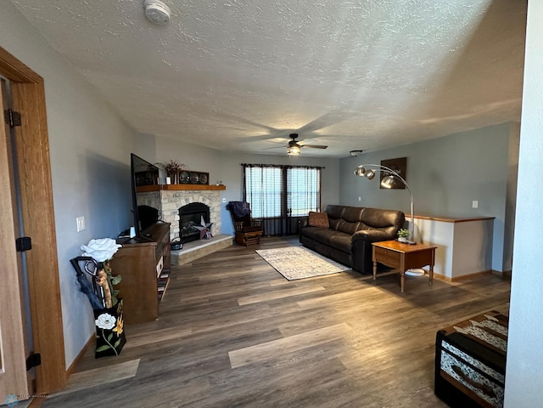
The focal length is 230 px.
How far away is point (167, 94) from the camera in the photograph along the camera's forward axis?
2.38m

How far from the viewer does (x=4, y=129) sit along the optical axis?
1.34 metres

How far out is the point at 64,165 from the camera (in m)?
1.70

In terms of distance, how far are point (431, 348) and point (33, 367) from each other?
3.03 m

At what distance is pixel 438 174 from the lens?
14.1 ft

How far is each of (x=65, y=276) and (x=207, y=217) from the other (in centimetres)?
375

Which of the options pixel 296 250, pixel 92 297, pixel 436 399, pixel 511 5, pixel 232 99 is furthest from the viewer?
pixel 296 250

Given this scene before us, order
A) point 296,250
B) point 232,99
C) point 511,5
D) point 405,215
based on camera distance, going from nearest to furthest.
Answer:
point 511,5 < point 232,99 < point 405,215 < point 296,250

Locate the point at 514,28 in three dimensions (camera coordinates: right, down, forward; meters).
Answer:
(1.52, -1.09, 1.40)

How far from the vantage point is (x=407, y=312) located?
2.52 metres

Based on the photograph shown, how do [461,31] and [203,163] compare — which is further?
[203,163]

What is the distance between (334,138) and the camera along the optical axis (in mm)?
4297

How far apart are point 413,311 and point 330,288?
3.24ft

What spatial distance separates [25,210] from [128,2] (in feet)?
4.59

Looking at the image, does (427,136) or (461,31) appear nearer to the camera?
(461,31)

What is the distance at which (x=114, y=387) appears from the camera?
1586 mm

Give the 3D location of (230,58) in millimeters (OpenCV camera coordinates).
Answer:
(-313, -1109, 1715)

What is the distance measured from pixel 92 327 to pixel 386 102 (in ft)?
12.6

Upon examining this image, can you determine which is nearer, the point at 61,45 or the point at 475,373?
the point at 475,373

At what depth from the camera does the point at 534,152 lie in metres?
0.90

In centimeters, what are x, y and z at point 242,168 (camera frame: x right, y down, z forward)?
(-79, -95, 609)

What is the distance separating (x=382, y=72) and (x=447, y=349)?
2105 mm

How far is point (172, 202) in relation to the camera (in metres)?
4.46
